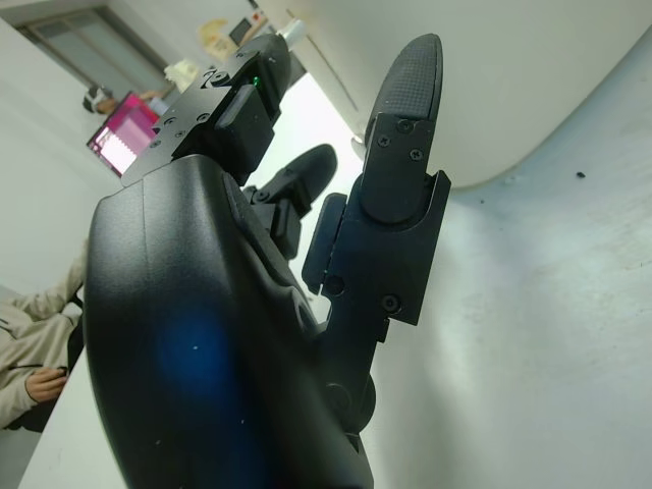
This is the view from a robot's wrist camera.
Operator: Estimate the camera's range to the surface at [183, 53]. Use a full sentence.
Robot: In camera coordinates, the surface at [183, 53] has a depth of 2821 mm.
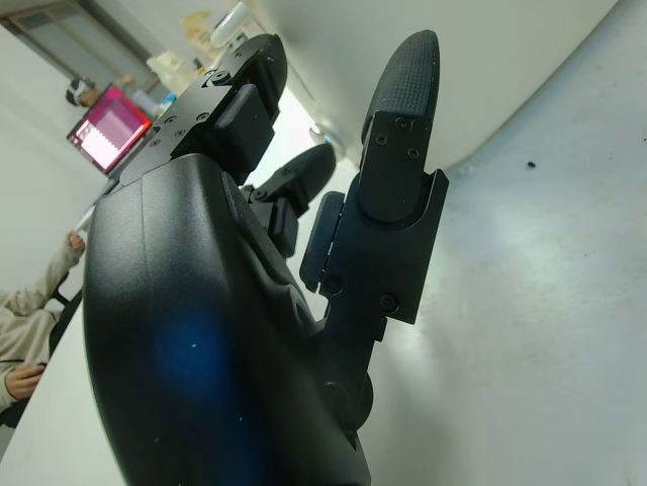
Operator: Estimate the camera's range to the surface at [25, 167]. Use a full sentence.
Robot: In camera coordinates, the surface at [25, 167] has a depth of 1707 mm.
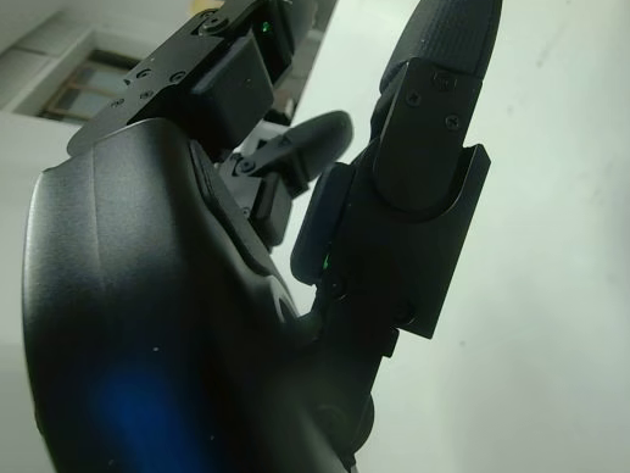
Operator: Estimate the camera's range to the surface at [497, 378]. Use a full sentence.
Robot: In camera coordinates, the surface at [497, 378] has a depth of 212 mm.
